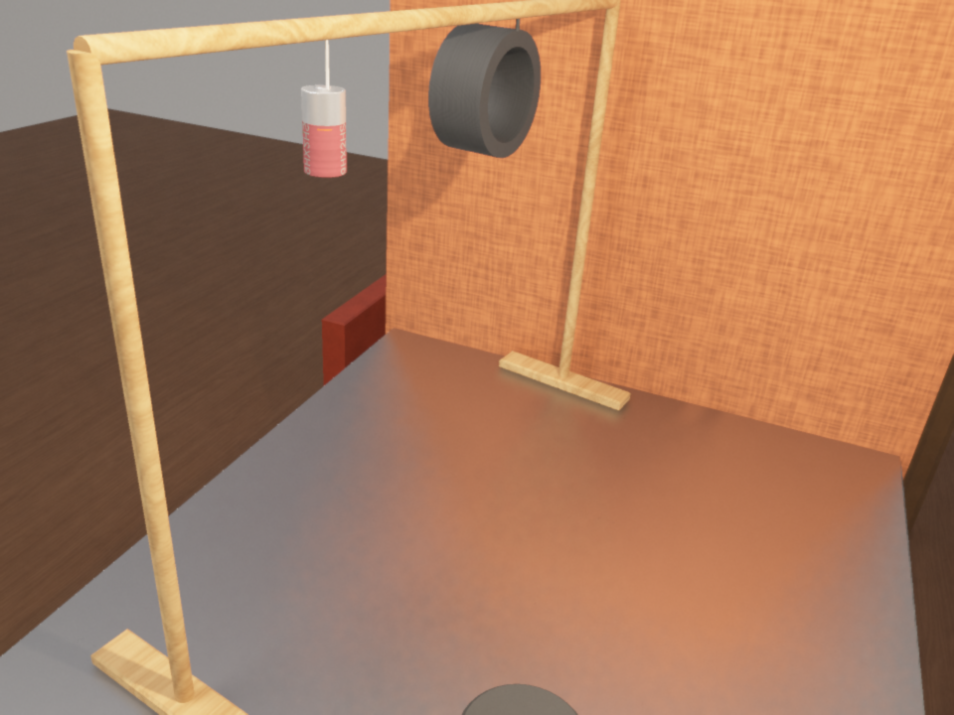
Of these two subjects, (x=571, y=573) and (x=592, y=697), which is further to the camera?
(x=571, y=573)

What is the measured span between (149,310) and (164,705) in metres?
2.74

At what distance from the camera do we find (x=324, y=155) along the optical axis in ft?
1.60

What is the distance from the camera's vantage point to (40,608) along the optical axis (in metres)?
1.76

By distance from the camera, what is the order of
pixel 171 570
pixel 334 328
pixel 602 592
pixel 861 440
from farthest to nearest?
pixel 334 328 > pixel 861 440 > pixel 602 592 > pixel 171 570

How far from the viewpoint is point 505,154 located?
68.1cm

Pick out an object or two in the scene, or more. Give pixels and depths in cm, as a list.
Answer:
- battery [324, 130]: 48.1 cm

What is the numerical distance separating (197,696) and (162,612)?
0.08 metres

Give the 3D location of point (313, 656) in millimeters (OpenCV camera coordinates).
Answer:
(-120, 219, 593)

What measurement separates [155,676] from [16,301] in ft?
9.64

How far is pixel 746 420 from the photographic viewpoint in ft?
3.02

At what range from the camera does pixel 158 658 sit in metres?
0.57

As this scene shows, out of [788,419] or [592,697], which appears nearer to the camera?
[592,697]

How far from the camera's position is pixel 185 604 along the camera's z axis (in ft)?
2.06

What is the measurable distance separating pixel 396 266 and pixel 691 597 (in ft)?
1.80

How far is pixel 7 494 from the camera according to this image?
6.830ft

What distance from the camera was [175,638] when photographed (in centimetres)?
50.9

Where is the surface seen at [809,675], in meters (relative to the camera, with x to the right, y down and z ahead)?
(0.250, 0.239, 0.608)
